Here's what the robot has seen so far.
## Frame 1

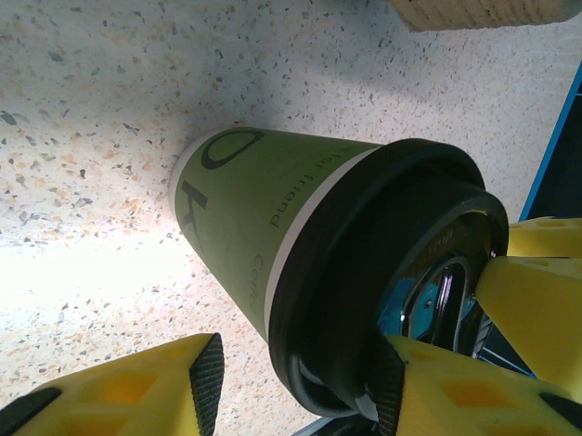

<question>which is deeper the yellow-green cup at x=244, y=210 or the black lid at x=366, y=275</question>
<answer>Of the yellow-green cup at x=244, y=210 and the black lid at x=366, y=275, the one with the larger depth is the yellow-green cup.</answer>
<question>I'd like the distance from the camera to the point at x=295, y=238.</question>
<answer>The point at x=295, y=238 is at a depth of 0.090 meters.</answer>
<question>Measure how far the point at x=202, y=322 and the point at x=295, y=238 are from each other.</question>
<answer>Taking depth into account, the point at x=202, y=322 and the point at x=295, y=238 are 0.141 meters apart.</answer>
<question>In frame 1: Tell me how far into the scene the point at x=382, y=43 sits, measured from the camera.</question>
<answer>Along the camera's viewing axis, the point at x=382, y=43 is 0.222 meters out.</answer>
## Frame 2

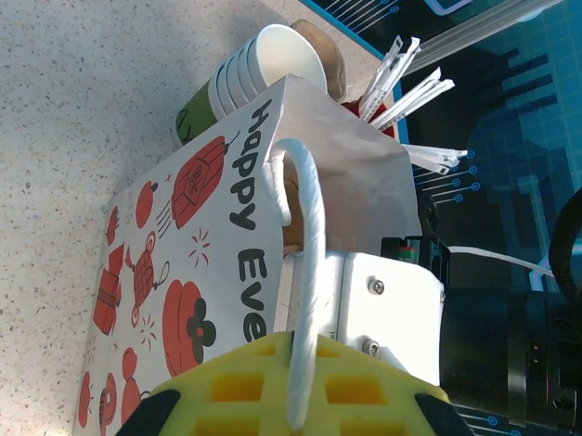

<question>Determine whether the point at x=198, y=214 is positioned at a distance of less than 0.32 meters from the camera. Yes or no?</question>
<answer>yes</answer>
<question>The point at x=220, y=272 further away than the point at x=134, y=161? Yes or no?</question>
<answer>no</answer>
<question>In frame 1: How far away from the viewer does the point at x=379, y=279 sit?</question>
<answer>The range from the camera to the point at x=379, y=279 is 0.082 meters.</answer>
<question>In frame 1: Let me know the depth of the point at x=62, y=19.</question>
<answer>The distance from the camera to the point at x=62, y=19 comes out to 0.122 meters.</answer>
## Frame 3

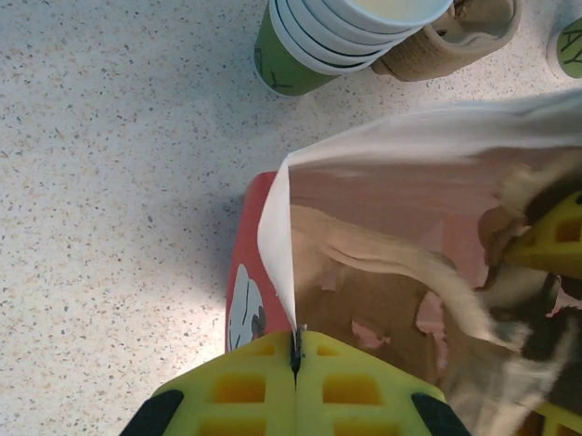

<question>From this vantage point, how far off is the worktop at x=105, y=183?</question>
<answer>In this image, the depth of the worktop at x=105, y=183 is roughly 0.291 meters.</answer>
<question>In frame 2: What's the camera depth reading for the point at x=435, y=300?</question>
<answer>The point at x=435, y=300 is at a depth of 0.148 meters.</answer>
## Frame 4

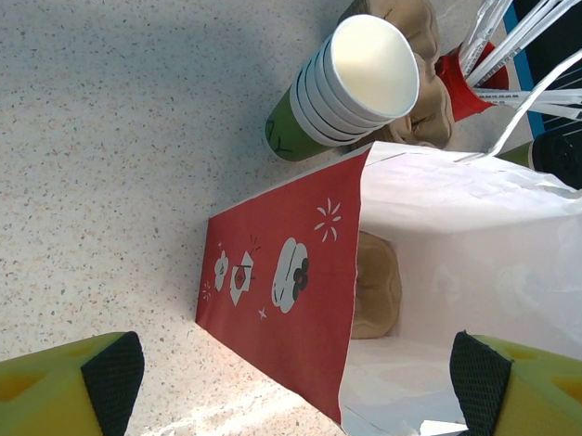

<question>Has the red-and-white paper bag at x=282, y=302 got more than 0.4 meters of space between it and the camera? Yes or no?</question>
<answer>no</answer>
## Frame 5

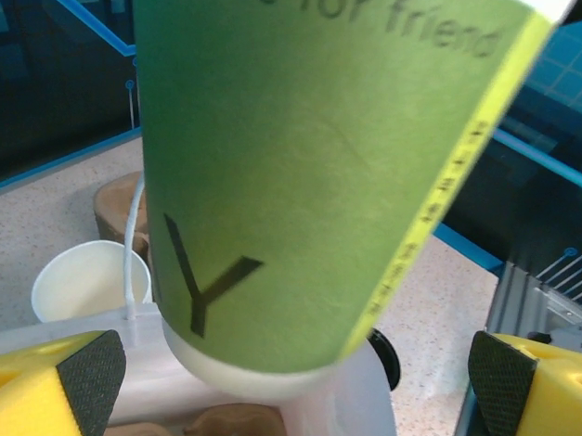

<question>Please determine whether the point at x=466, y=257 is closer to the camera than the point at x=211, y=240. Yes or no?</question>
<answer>no</answer>
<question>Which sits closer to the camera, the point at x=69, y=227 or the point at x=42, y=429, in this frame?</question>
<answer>Measured from the camera, the closer of the point at x=69, y=227 and the point at x=42, y=429 is the point at x=42, y=429.</answer>
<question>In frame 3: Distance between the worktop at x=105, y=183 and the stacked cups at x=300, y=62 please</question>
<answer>The straight-line distance between the worktop at x=105, y=183 and the stacked cups at x=300, y=62 is 0.181 meters.</answer>
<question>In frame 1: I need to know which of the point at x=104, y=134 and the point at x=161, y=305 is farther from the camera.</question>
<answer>Depth comparison of the point at x=104, y=134 and the point at x=161, y=305: the farther is the point at x=161, y=305.</answer>
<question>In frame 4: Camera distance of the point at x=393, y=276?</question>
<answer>Seen from the camera, the point at x=393, y=276 lies at a depth of 0.407 meters.</answer>
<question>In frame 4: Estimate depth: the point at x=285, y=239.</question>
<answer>The point at x=285, y=239 lies at roughly 0.203 meters from the camera.</answer>
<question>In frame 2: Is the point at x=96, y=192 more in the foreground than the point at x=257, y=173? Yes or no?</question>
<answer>no</answer>
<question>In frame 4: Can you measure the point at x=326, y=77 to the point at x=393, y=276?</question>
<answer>In the real scene, the point at x=326, y=77 and the point at x=393, y=276 are separated by 0.234 meters, point to point.</answer>
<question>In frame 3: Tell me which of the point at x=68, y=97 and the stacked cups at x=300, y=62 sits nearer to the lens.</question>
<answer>Between the point at x=68, y=97 and the stacked cups at x=300, y=62, the one closer to the camera is the stacked cups at x=300, y=62.</answer>
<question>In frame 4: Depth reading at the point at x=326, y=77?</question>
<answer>The depth of the point at x=326, y=77 is 0.280 meters.</answer>
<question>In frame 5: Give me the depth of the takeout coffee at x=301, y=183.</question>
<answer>The depth of the takeout coffee at x=301, y=183 is 0.057 meters.</answer>
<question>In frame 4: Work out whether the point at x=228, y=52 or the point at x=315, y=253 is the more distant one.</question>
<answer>Depth comparison of the point at x=228, y=52 and the point at x=315, y=253: the farther is the point at x=228, y=52.</answer>
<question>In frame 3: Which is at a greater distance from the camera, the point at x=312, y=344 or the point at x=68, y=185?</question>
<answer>For the point at x=312, y=344 versus the point at x=68, y=185, the deeper object is the point at x=68, y=185.</answer>
